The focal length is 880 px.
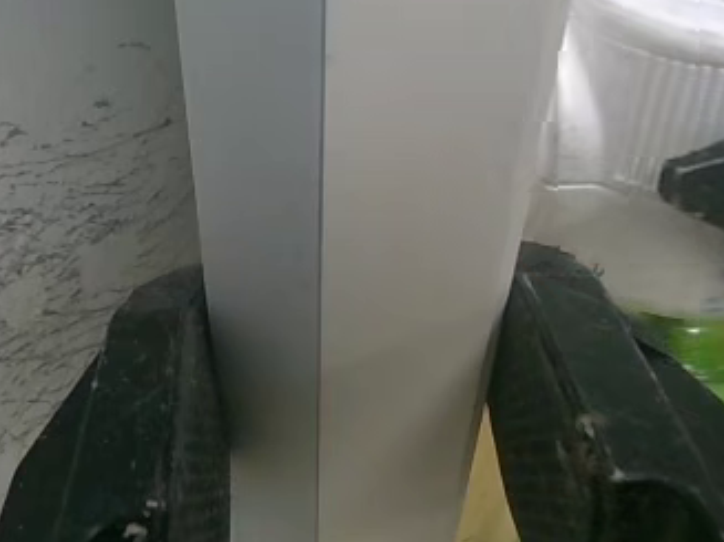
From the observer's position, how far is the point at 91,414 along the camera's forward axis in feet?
0.232

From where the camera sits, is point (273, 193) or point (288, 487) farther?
point (288, 487)

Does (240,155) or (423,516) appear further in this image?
(423,516)

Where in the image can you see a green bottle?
(720, 352)

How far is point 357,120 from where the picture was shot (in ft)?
0.217

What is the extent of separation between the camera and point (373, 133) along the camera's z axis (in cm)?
6.7

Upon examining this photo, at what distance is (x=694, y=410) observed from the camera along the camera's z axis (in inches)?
2.75

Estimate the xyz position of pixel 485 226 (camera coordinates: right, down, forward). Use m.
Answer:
(0.010, -0.004, 0.076)

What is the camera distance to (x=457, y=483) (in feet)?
0.322

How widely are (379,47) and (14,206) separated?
0.071 m

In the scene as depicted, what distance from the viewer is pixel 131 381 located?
74 mm

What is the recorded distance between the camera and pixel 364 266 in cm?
7.4

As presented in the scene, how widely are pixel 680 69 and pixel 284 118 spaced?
0.052 meters

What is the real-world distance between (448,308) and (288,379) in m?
0.016

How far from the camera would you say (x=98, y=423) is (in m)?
0.069

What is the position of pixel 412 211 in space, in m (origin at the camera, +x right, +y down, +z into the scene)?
(0.004, -0.005, 0.072)

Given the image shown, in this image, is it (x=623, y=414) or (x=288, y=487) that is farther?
(x=288, y=487)
